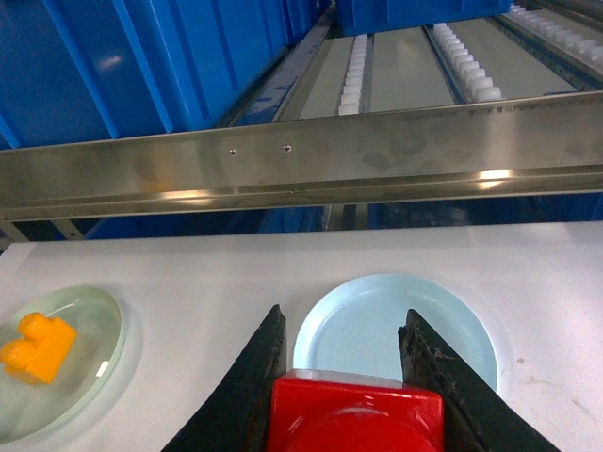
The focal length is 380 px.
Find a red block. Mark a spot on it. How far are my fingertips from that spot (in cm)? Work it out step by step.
Where the fingertips would meet: pixel (340, 318), depth ≈ 10.1 cm
Red block: pixel (356, 415), depth ≈ 6.7 cm
Forward = object depth − fingertip depth = 6.7 − 10.1 = -3.4 cm
Right of the fingertips ≈ 0.0 cm
Down from the fingertips ≈ 1.0 cm
Straight-line distance = √(forward² + right² + down²) = √((-3.4)² + 0.0² + 1.0²) = 3.5 cm
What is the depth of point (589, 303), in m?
0.375
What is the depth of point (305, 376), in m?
0.077
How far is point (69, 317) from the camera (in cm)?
46.5
